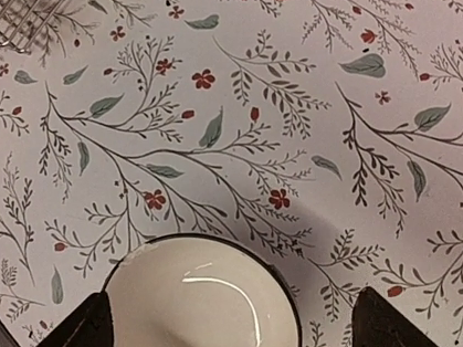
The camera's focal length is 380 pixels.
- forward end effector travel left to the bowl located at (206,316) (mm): 91
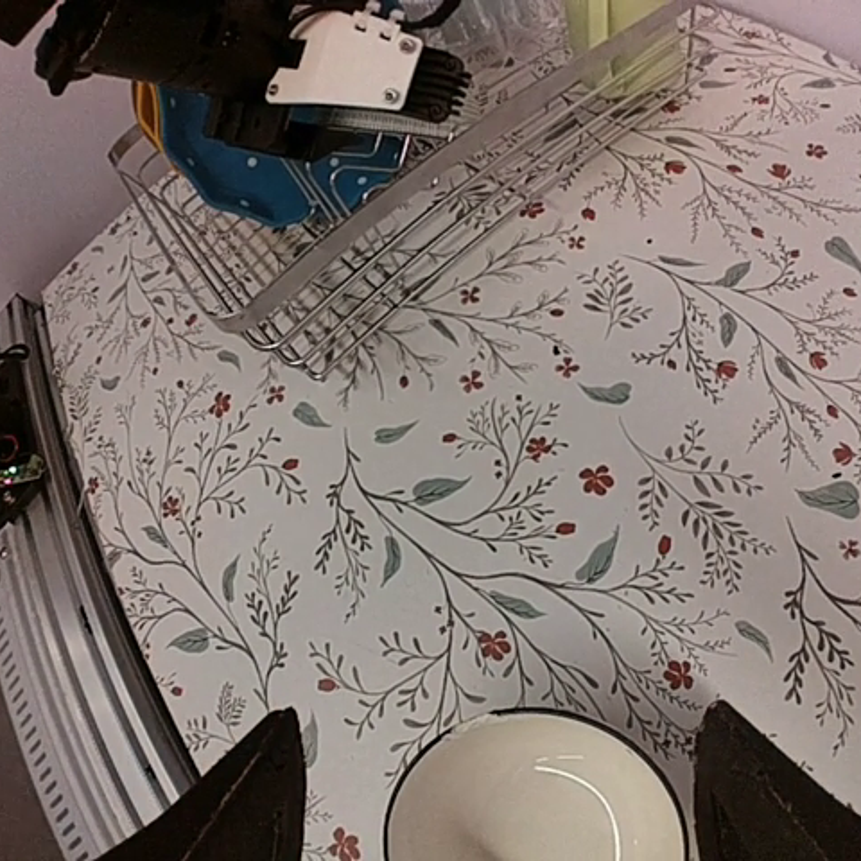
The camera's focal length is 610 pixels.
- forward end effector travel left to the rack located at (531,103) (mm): 271
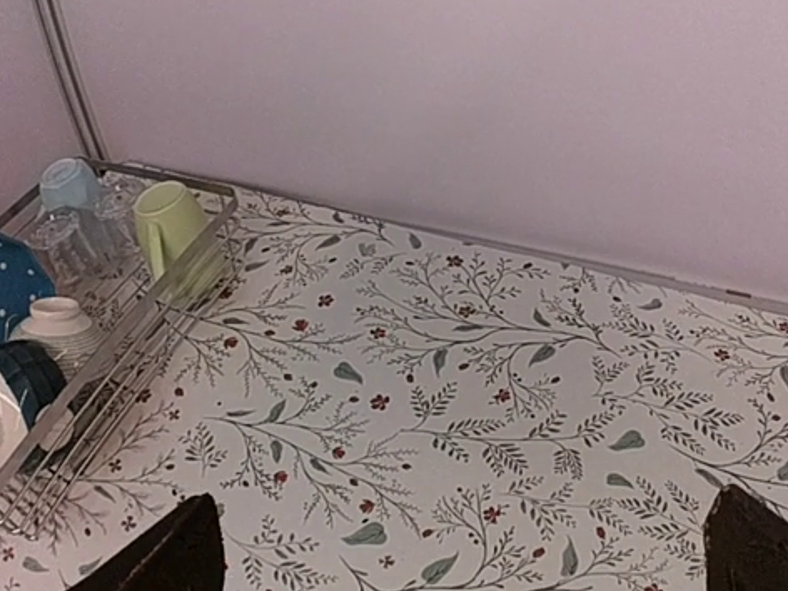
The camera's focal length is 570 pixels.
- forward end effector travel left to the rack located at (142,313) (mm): 314
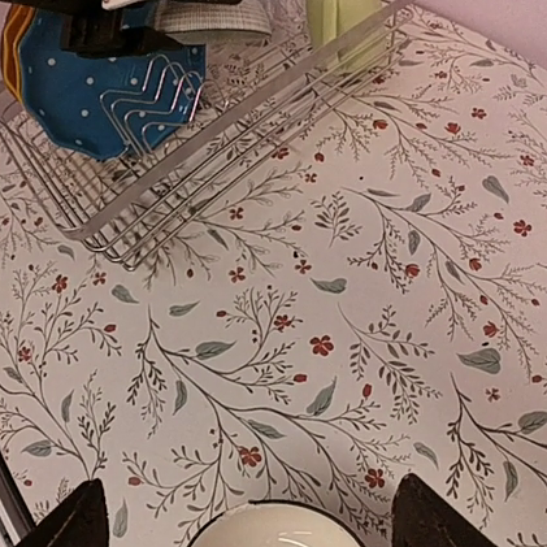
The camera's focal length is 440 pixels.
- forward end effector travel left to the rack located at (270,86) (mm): 275
